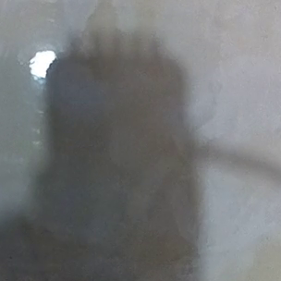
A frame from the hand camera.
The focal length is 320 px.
Operator: What's the z-distance of the surface at (207, 151) from the camera?
Robot: 8.7 cm
Operator: How far into the scene is the surface at (272, 263), counting from the camera?
Robot: 9.8 cm
Operator: Quick one: depth of the surface at (103, 259)?
Robot: 8.5 cm
Operator: Tell me how far into the scene the surface at (274, 247) sits, measured from the camera.
Robot: 9.7 cm
Operator: Let me know the depth of the surface at (181, 57).
Robot: 8.2 cm
Operator: If I drew a straight line from the surface at (103, 259) to the surface at (207, 151), how long would it be?
Robot: 4.3 cm
